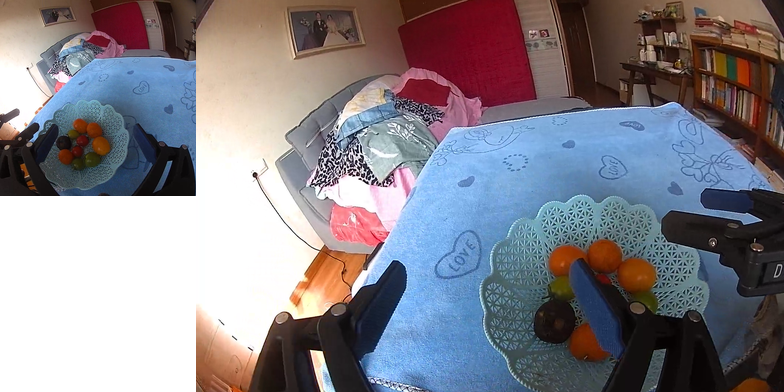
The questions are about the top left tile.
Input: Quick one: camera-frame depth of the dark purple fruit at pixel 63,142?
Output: About 8 in.
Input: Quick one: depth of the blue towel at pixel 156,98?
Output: About 10 in.
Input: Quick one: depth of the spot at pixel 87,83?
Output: About 17 in.
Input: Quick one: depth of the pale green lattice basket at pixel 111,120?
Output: About 8 in.
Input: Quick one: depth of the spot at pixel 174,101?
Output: About 8 in.
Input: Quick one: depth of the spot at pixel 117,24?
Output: About 92 in.
